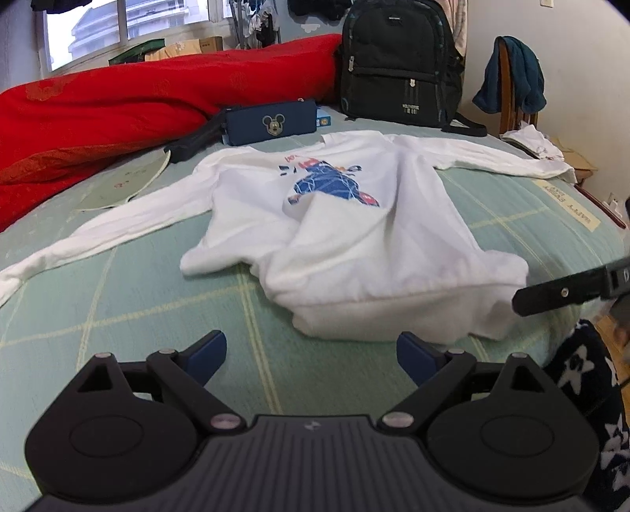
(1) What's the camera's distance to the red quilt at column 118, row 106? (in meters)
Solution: 0.541 m
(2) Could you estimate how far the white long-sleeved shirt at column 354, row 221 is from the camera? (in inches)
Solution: 10.0 in
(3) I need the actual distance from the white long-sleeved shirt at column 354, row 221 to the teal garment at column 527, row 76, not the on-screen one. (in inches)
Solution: 53.3 in
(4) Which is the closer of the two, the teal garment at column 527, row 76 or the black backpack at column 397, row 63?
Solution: The black backpack
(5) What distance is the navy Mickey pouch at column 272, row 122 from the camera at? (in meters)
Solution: 0.568 m
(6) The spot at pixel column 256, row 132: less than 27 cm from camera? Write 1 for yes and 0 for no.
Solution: 0
